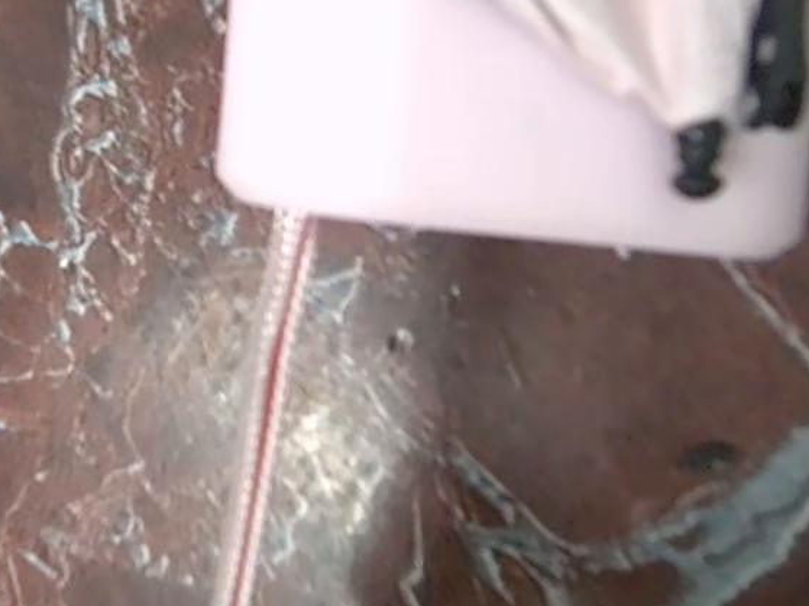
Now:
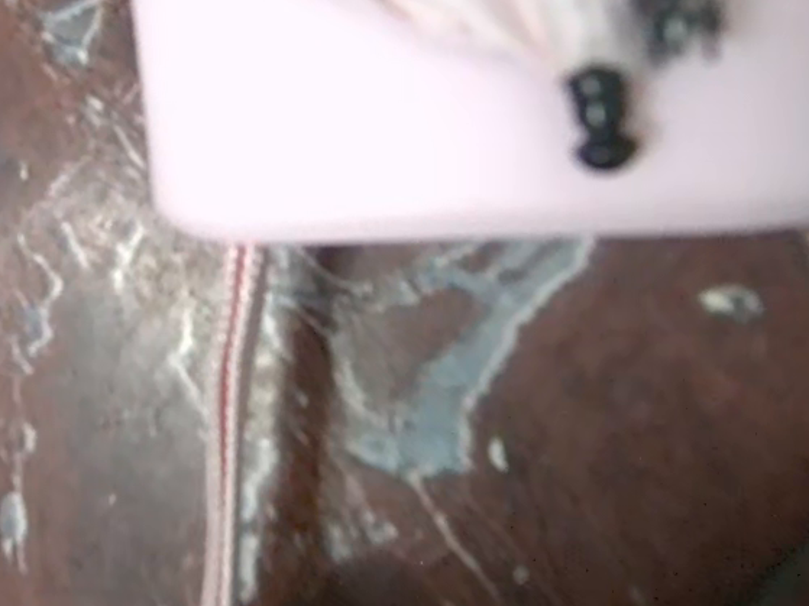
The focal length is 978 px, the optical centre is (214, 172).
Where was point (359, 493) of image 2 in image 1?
out of view
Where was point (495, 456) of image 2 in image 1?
out of view
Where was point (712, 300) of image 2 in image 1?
out of view
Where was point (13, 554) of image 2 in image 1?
out of view
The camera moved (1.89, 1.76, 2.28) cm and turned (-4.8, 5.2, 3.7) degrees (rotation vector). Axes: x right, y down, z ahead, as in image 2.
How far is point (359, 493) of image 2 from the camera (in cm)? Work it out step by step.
Match in image 1: out of view, so can't triangulate
Depth ≈ 9.5 cm
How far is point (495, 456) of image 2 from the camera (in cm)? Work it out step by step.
Match in image 1: out of view, so can't triangulate
Depth ≈ 9.0 cm
